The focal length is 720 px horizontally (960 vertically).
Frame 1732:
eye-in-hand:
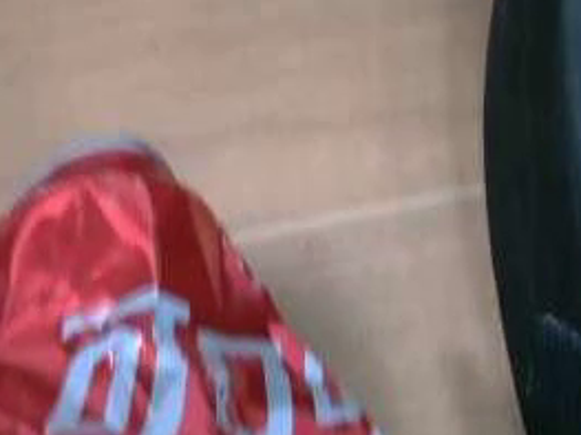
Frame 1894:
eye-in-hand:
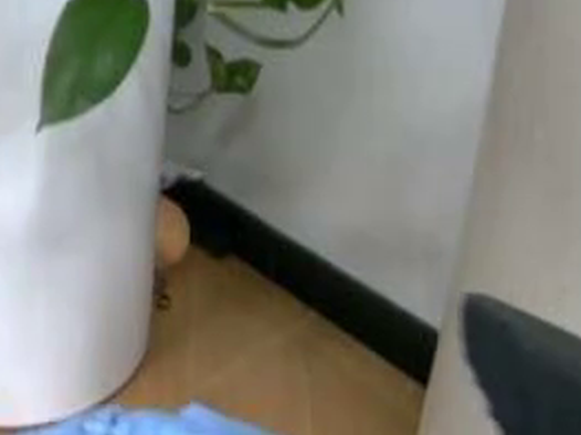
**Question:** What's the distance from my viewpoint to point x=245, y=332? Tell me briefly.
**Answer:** Close to 95 cm.

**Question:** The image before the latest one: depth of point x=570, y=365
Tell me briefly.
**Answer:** Roughly 11 cm from the viewpoint.

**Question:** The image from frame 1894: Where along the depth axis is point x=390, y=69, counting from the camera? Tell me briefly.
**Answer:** Depth: 89 cm.

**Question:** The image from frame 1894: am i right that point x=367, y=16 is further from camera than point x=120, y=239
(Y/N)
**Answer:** Y.

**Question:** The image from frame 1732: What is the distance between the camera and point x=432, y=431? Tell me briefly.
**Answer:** Looks like 17 cm.

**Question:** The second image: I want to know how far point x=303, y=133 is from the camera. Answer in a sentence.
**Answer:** It's about 98 cm away.

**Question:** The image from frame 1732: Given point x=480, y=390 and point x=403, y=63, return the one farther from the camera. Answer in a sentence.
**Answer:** My answer is point x=403, y=63.

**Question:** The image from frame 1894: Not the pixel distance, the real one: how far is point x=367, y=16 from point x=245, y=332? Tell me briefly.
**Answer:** Approximately 33 cm.

